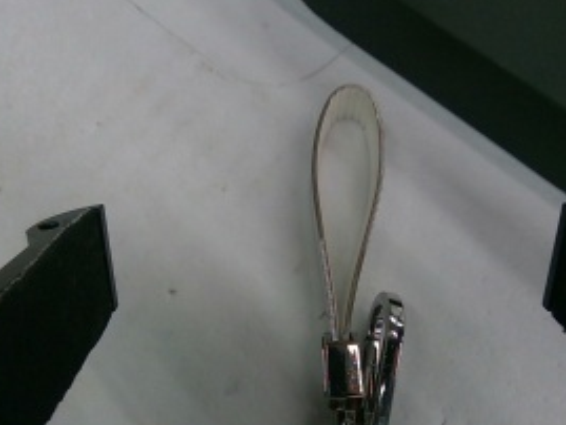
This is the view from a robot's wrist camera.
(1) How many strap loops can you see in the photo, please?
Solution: There is one strap loop in the photo.
(2) distance camera pixel (518, 392)
Solution: approximately 0.123m
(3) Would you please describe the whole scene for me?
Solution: A pale strap folded into a loop, with shiny metal fittings at its lower end, rests on a whitish surface. Dark gripper fingers show at the left and right edges, and a dark area fills the upper right corner.
(4) Are the camera and the key strap at (346, 198) more than 0.3m apart? Return a boolean.
Solution: false
(5) i need the depth for the metal clasp at (371, 356)
Solution: approximately 0.117m
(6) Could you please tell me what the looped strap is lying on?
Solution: The looped strap is lying on a pale, whitish surface.
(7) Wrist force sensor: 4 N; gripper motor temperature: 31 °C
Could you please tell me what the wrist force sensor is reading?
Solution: The wrist force sensor is reading 4 N.
